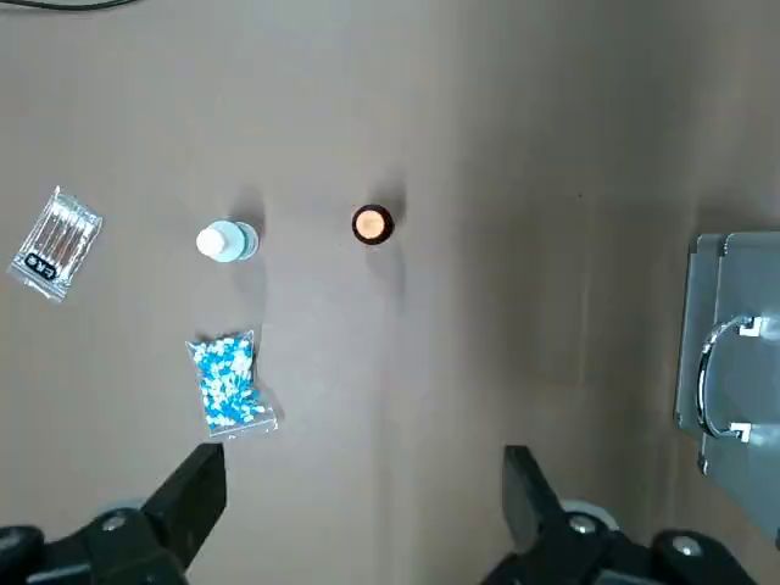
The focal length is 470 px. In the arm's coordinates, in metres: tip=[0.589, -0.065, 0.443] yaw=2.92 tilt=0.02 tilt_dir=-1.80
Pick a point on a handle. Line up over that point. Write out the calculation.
Handle: at (746, 326)
Spot straight below the gripper: (391, 300)
Error right in the picture ~ 0.316 m
Error up in the picture ~ -0.002 m
Picture right, in the arm's axes = (cos(yaw), sin(yaw)) = (cos(2.92), sin(2.92)) = (-0.976, 0.220)
Picture up, in the arm's axes = (-sin(yaw), cos(yaw)) = (-0.220, -0.976)
Move = error right * picture right + error up * picture up = 0.316 * (-0.976, 0.220) + (-0.002) * (-0.220, -0.976) = (-0.308, 0.071) m
Target = tip + move = (0.589, -0.065) + (-0.308, 0.071) = (0.281, 0.006) m
Length of the move = sqrt((-0.308)**2 + 0.071**2) = 0.316 m
Lined up before moving (within 0.02 m)? 0.316 >= 0.02, so no
